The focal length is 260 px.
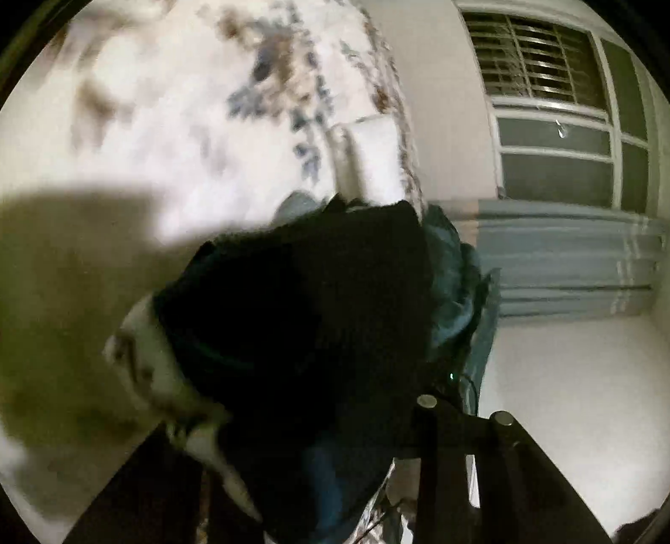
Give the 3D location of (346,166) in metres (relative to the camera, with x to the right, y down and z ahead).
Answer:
(0.012, -0.116, 0.270)

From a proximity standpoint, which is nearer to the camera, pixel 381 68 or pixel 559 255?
pixel 381 68

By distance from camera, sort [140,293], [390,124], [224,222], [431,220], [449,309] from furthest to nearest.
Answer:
1. [431,220]
2. [449,309]
3. [390,124]
4. [224,222]
5. [140,293]

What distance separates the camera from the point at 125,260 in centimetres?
7.3

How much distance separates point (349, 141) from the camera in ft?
0.827

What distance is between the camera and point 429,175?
135.3cm

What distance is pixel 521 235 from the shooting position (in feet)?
4.175

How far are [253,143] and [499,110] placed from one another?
5.474 feet

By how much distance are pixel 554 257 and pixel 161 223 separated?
1898 millimetres

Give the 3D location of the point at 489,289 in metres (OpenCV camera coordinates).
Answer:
(0.432, 0.044, 0.635)

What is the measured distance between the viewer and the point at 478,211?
4.188ft

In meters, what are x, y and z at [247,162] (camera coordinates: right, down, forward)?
(-0.052, -0.066, 0.140)

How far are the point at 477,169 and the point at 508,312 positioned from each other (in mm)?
985

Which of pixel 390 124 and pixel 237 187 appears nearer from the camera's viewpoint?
pixel 237 187

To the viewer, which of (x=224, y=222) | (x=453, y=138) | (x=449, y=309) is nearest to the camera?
(x=224, y=222)

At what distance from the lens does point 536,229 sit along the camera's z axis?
3.896 feet

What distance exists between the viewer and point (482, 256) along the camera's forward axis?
1422mm

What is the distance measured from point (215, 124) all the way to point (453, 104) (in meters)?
1.491

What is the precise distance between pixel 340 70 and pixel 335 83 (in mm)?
54

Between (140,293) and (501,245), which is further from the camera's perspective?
(501,245)

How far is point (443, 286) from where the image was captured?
61.6cm

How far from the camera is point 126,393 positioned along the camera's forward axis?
0.068 meters

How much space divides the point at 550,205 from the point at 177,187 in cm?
168.6
